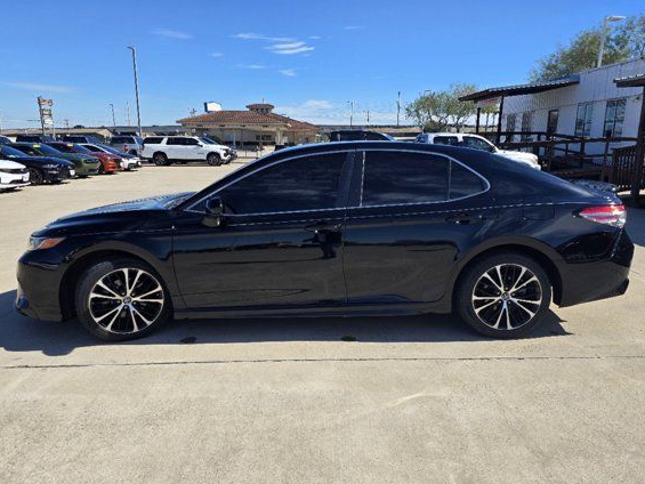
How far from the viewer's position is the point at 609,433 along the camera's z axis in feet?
8.58

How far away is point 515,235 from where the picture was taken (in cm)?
369

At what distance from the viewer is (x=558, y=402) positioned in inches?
115

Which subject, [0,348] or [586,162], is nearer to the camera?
[0,348]

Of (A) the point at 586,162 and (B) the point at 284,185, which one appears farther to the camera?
(A) the point at 586,162

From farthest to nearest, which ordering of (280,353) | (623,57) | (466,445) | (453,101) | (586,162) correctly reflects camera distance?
(453,101), (623,57), (586,162), (280,353), (466,445)

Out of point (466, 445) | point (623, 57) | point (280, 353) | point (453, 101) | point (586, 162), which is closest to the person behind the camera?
point (466, 445)

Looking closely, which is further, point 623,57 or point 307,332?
point 623,57

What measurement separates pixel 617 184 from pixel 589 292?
11.6 m

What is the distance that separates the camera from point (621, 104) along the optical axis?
1773 cm

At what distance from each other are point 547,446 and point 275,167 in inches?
105

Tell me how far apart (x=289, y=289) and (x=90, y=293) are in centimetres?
159

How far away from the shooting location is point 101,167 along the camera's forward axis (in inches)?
915

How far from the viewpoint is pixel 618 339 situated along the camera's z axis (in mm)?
3863

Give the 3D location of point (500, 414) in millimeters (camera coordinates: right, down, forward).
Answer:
(1059, 1030, 2784)

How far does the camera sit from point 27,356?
357 cm

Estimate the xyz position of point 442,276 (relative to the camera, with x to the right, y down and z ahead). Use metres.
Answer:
(0.95, 0.28, 3.73)

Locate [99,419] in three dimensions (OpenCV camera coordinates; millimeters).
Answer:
(-1329, 1060, 2752)

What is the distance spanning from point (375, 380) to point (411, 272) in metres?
0.94

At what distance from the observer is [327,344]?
376 cm

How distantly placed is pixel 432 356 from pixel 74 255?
2885 mm

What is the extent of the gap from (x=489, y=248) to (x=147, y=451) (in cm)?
278

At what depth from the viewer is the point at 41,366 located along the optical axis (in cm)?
340
